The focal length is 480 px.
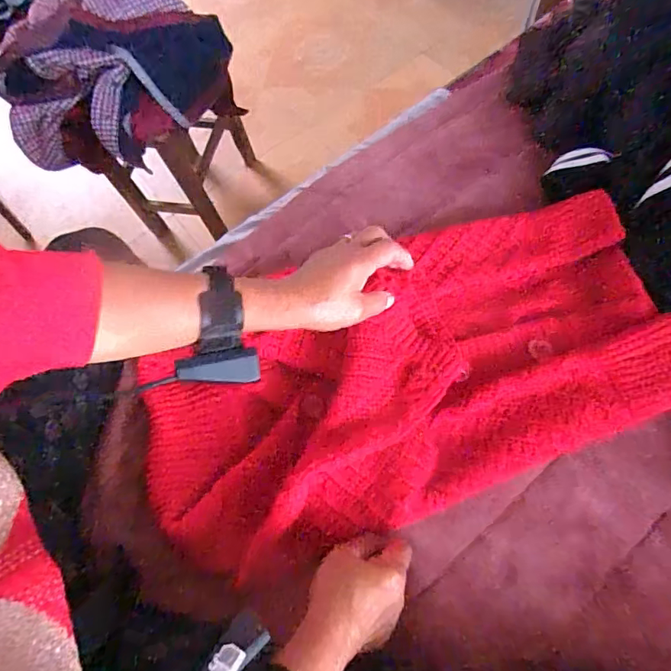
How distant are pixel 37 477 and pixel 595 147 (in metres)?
0.700

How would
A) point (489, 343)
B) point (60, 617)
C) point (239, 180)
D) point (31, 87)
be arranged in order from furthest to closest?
point (239, 180)
point (31, 87)
point (489, 343)
point (60, 617)

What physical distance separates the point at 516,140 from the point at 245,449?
0.513 meters

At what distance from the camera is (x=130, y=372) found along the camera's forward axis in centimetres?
51.4

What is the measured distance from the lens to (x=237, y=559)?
473 millimetres

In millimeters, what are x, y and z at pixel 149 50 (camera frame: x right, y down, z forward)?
(-397, -611, 992)

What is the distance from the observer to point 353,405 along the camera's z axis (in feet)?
1.600

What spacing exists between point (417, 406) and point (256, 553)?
20.8 centimetres

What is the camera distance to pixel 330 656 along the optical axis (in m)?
0.376

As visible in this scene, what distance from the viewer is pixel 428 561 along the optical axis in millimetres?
484

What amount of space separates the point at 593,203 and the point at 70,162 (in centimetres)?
102.1

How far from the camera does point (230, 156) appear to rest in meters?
1.432

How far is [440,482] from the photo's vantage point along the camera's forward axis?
0.485 m

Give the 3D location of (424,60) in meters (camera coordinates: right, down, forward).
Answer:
(0.311, -0.960, 1.594)

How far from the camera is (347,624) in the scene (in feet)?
1.286

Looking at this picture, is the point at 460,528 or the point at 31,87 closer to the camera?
the point at 460,528

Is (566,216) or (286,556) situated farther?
(566,216)

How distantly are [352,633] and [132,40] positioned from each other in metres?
1.120

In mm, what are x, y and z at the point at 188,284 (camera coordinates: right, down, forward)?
(-121, -43, 397)

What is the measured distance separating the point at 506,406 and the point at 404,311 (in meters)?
0.147

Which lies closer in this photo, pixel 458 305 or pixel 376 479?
pixel 376 479

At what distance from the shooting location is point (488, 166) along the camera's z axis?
609mm

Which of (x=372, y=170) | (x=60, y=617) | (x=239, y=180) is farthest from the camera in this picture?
(x=239, y=180)
